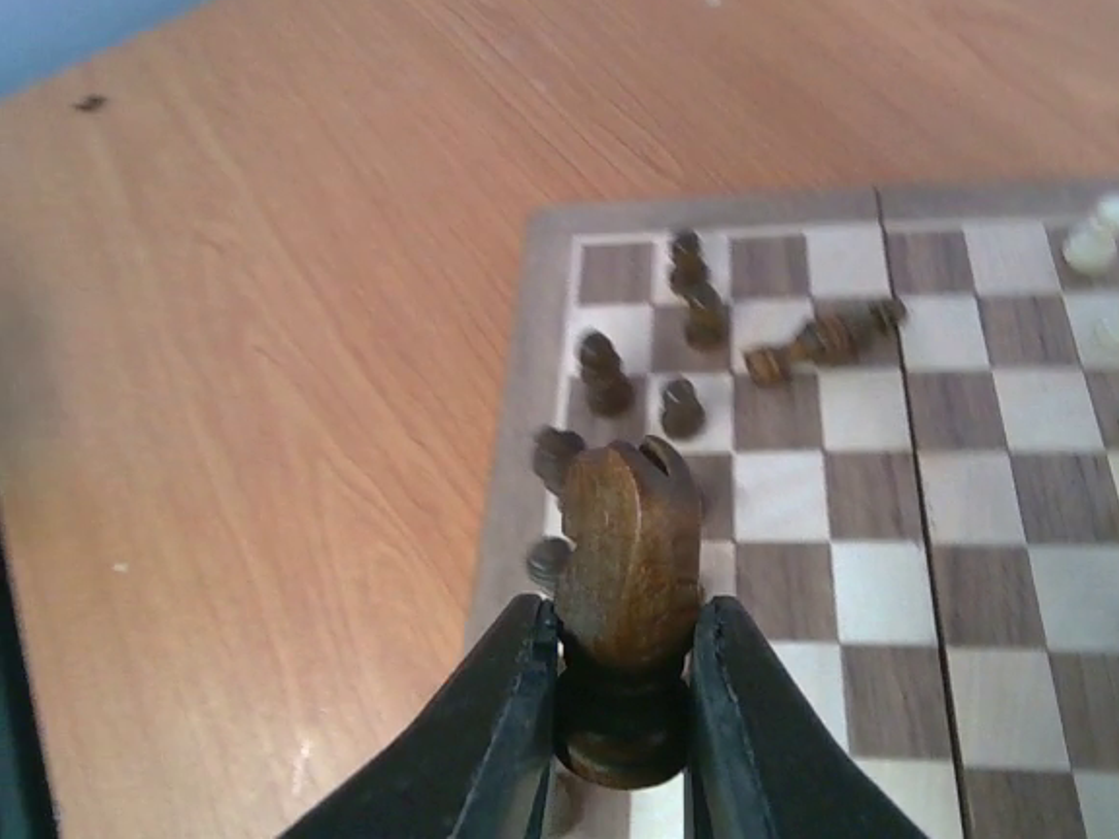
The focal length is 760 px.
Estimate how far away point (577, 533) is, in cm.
8.8
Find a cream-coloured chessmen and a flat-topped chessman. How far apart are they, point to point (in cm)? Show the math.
Cream-coloured chessmen: at (1092, 247), depth: about 26.5 cm
Flat-topped chessman: at (834, 338), depth: about 25.7 cm
Gap in the image plane: about 10.0 cm
Depth gap = 26.5 - 25.7 = 0.8 cm
Straight-line distance = sqrt(gap in the image plane^2 + depth gap^2) = sqrt(10.0^2 + 0.8^2) = 10.0 cm
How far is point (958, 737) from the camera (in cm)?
20.7
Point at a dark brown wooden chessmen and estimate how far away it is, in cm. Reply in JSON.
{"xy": [609, 391], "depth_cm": 25.6}
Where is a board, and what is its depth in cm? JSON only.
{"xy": [933, 552], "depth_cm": 23.2}
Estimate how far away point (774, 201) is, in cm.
30.7
